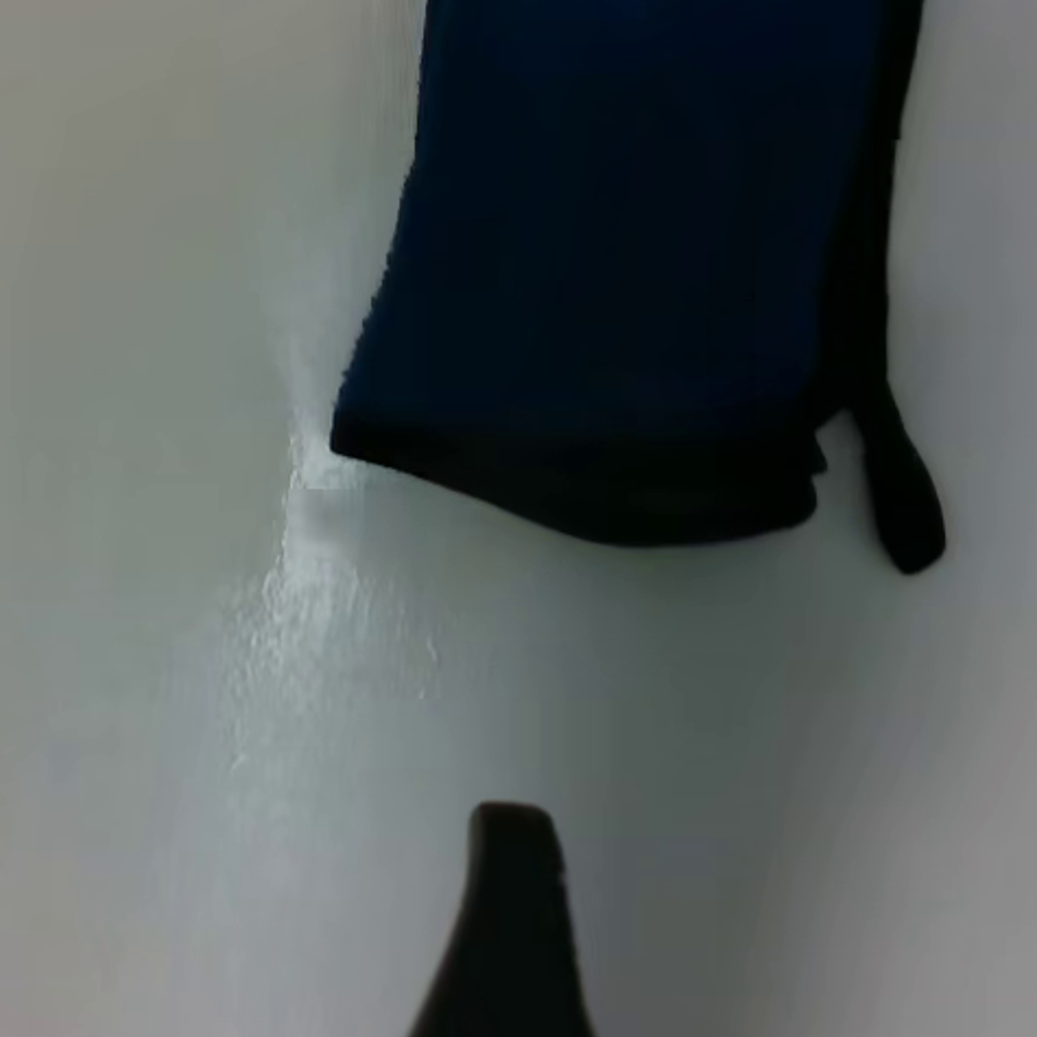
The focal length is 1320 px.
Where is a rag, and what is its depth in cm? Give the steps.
Location: (642, 263)
Edges: (380, 287), (887, 287)
Span in pixels = 887 - 380 = 507 px
True span: about 10.8 cm
Distance from the camera = focal length * true span / span in pixels = 1320 * 10.8 / 507 = 28.1 cm
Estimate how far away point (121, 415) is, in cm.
29.1
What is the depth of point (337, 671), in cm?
29.6
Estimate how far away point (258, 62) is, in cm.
28.2
